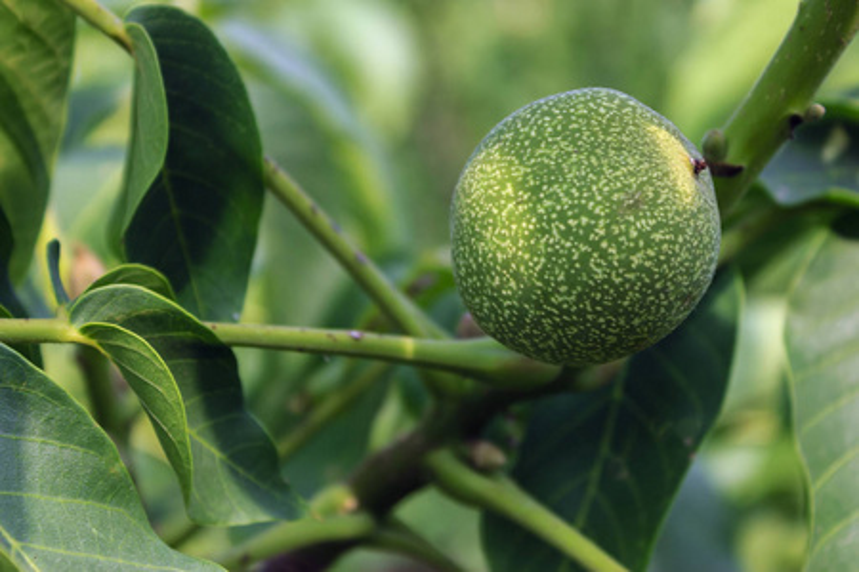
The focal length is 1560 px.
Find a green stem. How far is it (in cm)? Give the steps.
Location: (398, 349)
Edges: (0, 330), (558, 368)
Apparent span = √((558 - 0)² + (368 - 330)²) = 559 px
Physical span ≈ 9.9 cm
Distance = focal length · physical span / apparent span = 1560 · 9.9 / 559 = 27.6 cm
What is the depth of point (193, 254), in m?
0.293
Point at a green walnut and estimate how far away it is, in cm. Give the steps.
Location: (583, 229)
Edges: (510, 347), (655, 113)
Apparent span = √((655 - 510)² + (347 - 113)²) = 275 px
Physical span ≈ 4.3 cm
Distance = focal length · physical span / apparent span = 1560 · 4.3 / 275 = 24.4 cm
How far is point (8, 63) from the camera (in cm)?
29.8
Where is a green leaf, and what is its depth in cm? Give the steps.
Location: (193, 166)
Edges: (167, 6), (212, 319)
Apparent span = √((212 - 167)² + (319 - 6)²) = 316 px
Physical span ≈ 5.9 cm
Distance = focal length · physical span / apparent span = 1560 · 5.9 / 316 = 29.1 cm
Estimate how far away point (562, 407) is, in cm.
32.7
